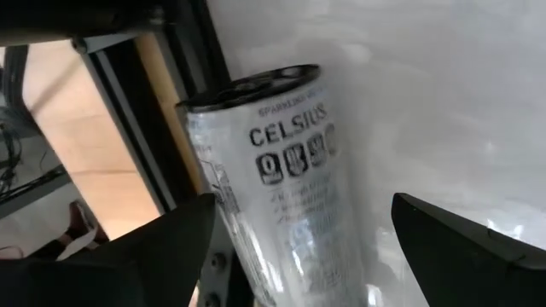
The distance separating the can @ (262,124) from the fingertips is 3.8 centimeters.
